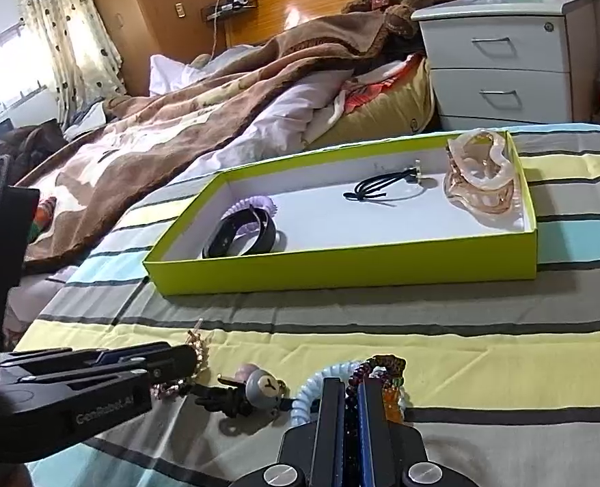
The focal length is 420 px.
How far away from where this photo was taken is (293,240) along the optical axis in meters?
0.326

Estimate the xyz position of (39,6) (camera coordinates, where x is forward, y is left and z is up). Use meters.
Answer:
(2.042, 1.742, 1.585)

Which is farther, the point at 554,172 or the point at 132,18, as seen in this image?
the point at 132,18

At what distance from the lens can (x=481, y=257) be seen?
0.216 metres

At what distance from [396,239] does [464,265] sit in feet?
0.229

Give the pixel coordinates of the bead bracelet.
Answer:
(383, 373)

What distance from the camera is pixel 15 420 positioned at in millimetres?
112

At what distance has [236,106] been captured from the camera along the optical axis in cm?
107.3

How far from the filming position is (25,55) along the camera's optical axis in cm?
216.4

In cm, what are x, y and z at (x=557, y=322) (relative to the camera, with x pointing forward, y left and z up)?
(18.3, -13.1, -3.8)

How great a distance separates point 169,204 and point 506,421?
448 mm

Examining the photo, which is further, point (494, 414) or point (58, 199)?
point (58, 199)

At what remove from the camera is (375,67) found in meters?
1.119

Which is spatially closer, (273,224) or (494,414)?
(494,414)

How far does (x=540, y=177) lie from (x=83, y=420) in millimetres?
339

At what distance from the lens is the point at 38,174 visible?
5.525ft

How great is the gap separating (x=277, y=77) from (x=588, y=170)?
0.838m

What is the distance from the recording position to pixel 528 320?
0.192 meters
